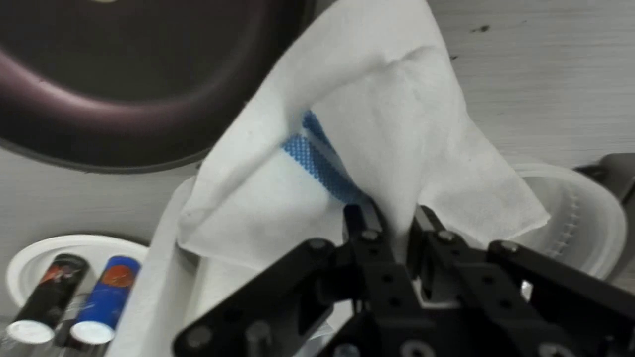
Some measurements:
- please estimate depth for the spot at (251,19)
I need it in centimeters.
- 28.9 centimeters
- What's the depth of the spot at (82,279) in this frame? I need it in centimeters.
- 43.9 centimeters
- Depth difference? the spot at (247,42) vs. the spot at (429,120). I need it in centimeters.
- 14.8 centimeters
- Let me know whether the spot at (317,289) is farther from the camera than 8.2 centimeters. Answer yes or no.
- yes
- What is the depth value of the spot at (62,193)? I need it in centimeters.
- 39.2 centimeters
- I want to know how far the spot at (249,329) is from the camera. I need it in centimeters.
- 8.5 centimeters
